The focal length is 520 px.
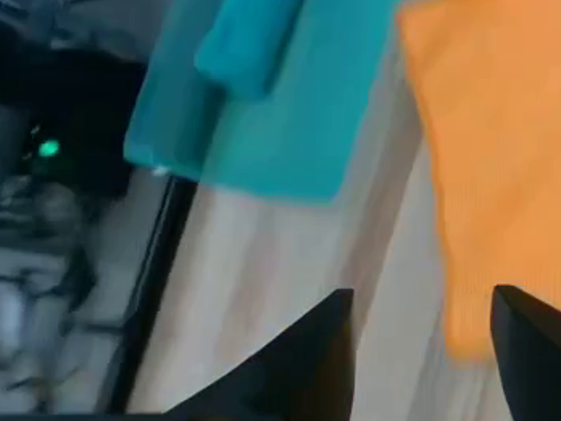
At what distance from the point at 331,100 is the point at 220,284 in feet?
0.510

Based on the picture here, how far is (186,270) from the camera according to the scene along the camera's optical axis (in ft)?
1.424

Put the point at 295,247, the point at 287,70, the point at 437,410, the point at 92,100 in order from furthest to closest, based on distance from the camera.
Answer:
the point at 92,100 → the point at 287,70 → the point at 295,247 → the point at 437,410

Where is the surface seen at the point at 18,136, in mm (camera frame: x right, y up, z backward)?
(-1181, 339, -2634)

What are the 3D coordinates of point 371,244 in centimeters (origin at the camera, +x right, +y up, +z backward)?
(5.1, -1.9, -28.8)

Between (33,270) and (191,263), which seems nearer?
(191,263)

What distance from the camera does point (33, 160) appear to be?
2.494 metres

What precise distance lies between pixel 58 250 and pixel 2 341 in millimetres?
736

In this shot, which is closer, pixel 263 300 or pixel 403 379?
pixel 403 379

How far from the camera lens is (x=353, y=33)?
34.0 cm

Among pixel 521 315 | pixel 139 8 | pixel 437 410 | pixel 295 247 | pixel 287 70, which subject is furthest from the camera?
pixel 139 8

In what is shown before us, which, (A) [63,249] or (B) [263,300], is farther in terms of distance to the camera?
(A) [63,249]

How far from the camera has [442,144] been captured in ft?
0.872

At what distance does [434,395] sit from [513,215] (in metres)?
0.092

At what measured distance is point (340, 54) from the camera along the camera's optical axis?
1.135 ft

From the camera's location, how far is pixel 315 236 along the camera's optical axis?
32.6cm

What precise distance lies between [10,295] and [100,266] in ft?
2.931

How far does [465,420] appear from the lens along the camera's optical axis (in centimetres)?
21.9

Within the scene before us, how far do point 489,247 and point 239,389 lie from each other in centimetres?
19.4

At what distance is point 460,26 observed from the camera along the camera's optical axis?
0.900 feet

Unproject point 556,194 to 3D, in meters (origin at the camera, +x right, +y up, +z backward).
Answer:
(0.120, 0.007, -0.211)

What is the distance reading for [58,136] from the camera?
2.472 meters

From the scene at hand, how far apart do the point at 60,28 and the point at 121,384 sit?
8.325 ft
